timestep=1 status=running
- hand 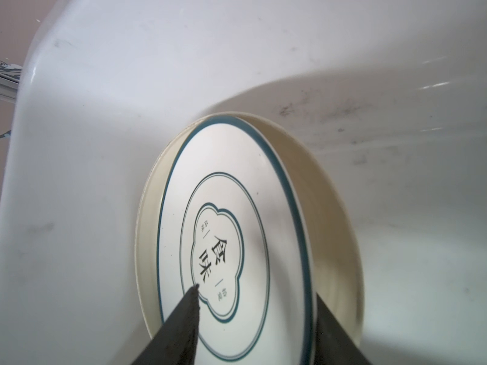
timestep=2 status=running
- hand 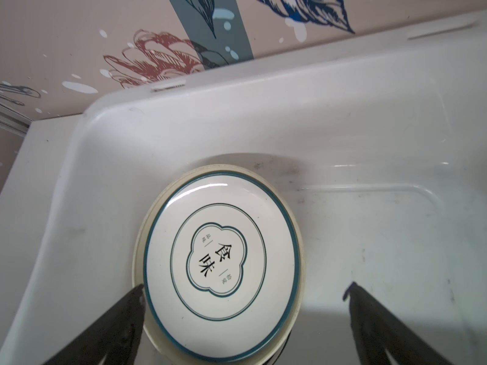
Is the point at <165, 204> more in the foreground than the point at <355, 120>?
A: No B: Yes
A
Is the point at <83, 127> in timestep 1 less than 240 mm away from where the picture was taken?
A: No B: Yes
B
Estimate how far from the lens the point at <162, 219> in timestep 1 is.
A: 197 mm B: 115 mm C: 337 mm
A
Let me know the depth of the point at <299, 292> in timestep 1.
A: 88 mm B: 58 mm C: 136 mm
A
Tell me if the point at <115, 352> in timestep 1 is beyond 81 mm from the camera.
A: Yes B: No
A
